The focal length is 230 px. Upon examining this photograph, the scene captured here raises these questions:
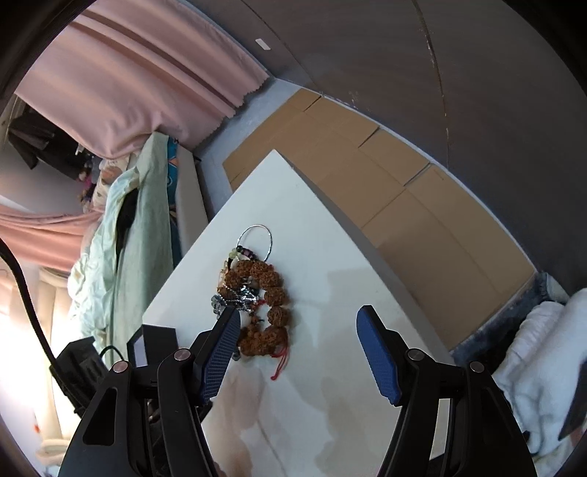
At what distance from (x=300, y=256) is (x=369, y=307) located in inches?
4.36

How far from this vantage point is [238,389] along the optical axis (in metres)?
0.21

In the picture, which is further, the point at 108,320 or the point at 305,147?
the point at 305,147

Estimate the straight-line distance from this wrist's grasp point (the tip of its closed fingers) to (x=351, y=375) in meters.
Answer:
0.07

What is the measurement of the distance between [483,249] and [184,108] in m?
1.70

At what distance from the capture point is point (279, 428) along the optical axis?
16.9 cm

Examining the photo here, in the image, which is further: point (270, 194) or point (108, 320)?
point (108, 320)

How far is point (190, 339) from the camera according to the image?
11.03 inches

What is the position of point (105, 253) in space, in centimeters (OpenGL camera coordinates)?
(-72.3, -0.3, -63.0)

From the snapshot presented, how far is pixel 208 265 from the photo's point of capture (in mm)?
293

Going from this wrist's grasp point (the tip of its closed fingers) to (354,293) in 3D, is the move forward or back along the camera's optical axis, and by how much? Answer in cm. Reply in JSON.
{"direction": "forward", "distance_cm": 3.9}

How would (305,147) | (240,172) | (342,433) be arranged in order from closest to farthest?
1. (342,433)
2. (305,147)
3. (240,172)

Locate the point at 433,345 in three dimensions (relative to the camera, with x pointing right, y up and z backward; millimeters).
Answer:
(108, -73, -143)

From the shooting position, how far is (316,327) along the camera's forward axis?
181 mm

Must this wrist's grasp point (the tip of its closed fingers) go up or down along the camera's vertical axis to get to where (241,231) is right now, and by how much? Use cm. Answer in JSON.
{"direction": "up", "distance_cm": 6.2}

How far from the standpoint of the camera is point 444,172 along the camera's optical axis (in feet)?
1.76

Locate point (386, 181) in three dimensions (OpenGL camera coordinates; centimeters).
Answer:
(28.0, 22.3, -64.3)

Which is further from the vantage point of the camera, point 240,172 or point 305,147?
point 240,172

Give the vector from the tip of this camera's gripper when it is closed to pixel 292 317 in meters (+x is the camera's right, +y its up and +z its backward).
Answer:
(-0.005, -0.022, -0.068)

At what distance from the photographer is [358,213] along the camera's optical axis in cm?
67.3

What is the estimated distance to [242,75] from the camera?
1.12 meters

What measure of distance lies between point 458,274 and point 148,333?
0.66 metres

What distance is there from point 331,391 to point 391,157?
0.71 meters

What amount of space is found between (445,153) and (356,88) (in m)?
0.38

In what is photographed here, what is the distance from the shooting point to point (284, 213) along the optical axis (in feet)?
0.77

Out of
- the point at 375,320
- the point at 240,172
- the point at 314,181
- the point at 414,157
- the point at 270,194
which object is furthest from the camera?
the point at 240,172

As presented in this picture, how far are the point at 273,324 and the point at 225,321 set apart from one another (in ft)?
0.31
